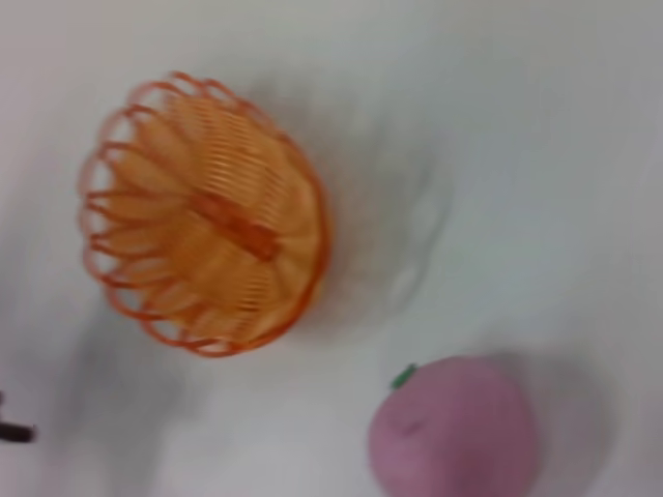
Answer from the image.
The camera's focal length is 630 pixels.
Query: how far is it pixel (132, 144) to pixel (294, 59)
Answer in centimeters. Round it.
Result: About 11cm apart.
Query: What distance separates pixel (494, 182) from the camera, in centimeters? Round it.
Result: Roughly 27cm from the viewpoint.
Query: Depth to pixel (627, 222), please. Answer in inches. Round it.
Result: Roughly 9in from the viewpoint.
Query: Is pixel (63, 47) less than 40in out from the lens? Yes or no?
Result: Yes.
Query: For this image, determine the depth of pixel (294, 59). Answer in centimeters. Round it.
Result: About 35cm.
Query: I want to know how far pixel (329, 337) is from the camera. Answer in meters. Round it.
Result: It's 0.30m away.
